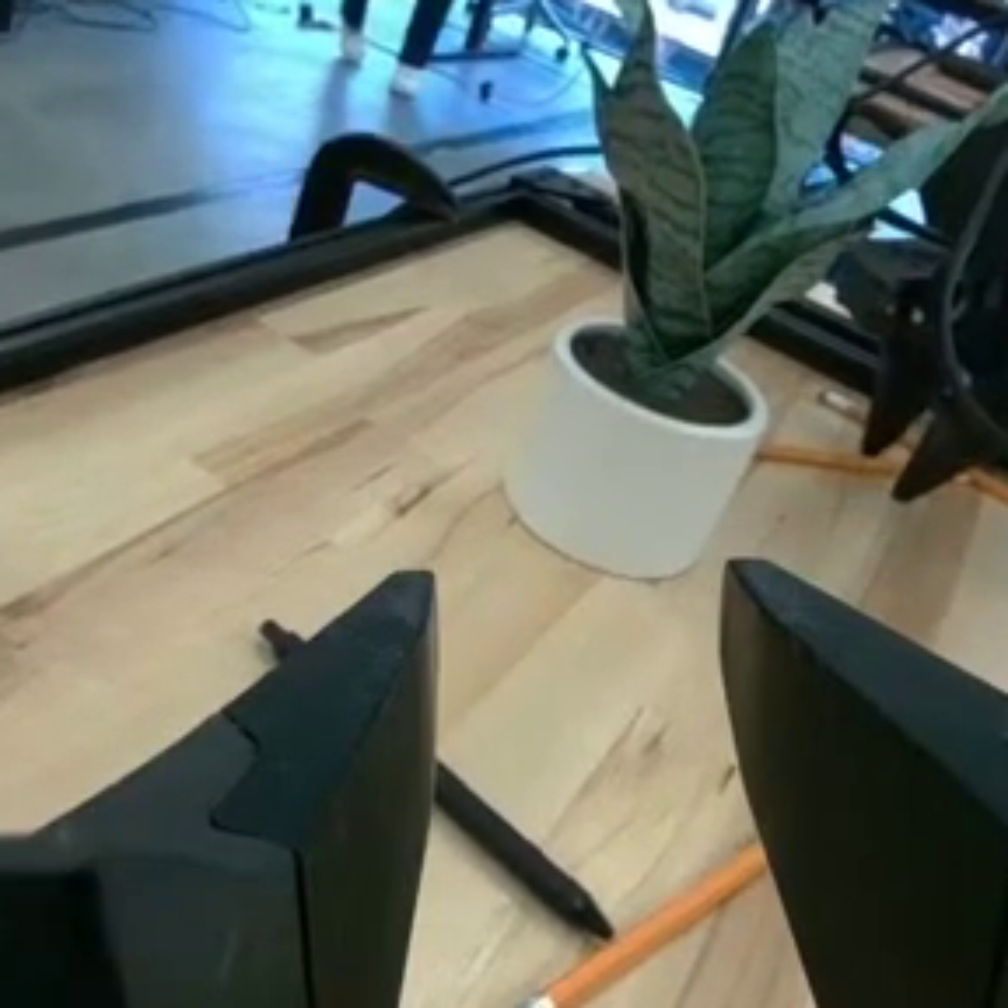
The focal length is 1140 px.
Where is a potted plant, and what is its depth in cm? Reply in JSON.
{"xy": [635, 456], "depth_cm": 45.0}
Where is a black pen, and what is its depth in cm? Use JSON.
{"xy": [477, 820], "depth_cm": 33.8}
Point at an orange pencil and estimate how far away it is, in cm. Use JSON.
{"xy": [680, 915], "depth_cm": 33.2}
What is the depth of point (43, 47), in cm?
356.0
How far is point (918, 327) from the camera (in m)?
0.556
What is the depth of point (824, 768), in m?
0.082
